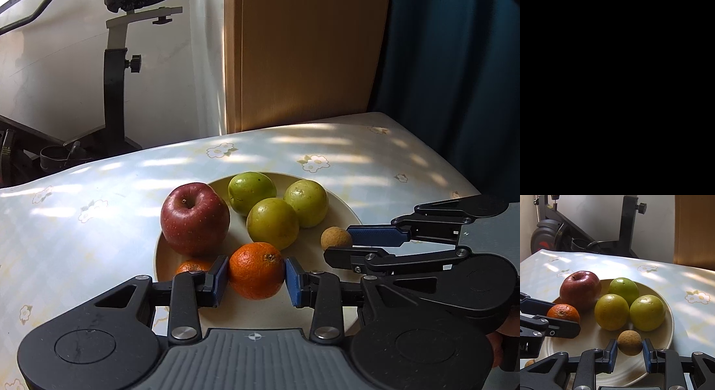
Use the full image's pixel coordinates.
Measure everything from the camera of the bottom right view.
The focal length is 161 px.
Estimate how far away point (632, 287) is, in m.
0.234
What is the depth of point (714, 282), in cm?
29.5
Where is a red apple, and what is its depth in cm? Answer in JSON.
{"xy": [580, 289], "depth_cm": 22.0}
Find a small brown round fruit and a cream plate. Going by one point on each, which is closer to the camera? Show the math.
Small brown round fruit: pixel (630, 342), depth: about 13.9 cm
Cream plate: pixel (669, 321), depth: about 20.1 cm
Comparison: 13.9 < 20.1
Closer to the camera: small brown round fruit
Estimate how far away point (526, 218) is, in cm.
97.1
